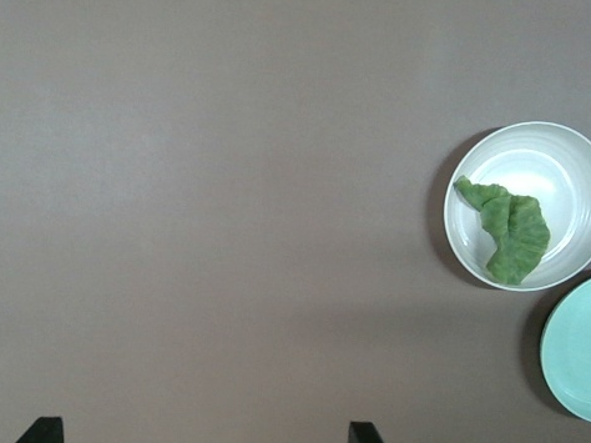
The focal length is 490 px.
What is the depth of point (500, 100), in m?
0.57
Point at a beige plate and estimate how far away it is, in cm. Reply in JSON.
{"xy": [569, 170], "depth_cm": 57.3}
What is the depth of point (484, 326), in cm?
60.8
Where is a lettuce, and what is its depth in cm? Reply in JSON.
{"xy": [510, 228], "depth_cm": 57.4}
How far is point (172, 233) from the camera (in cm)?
59.9
